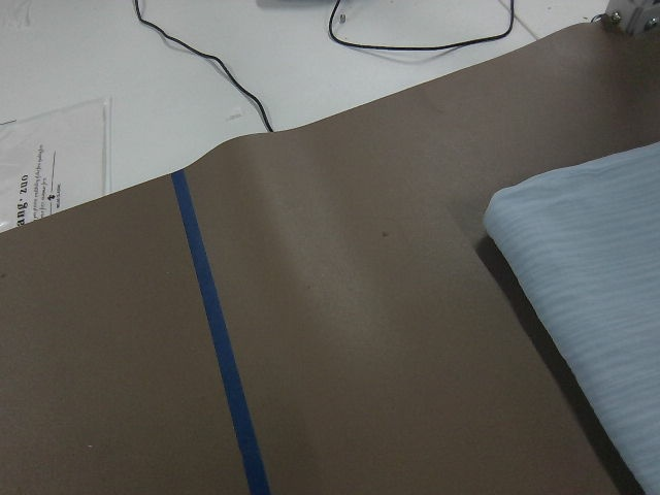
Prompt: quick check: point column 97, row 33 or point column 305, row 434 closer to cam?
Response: Point column 305, row 434 is closer.

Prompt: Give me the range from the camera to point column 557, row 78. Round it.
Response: Around 37 centimeters.

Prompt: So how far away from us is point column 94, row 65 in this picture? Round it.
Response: I'd estimate 60 centimeters.

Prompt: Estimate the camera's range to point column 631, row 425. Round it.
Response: About 24 centimeters from the camera.

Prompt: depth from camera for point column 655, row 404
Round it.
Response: About 24 centimeters.

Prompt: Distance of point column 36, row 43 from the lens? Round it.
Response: The camera is 64 centimeters from point column 36, row 43.

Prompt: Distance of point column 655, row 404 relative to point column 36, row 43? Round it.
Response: Approximately 77 centimeters.

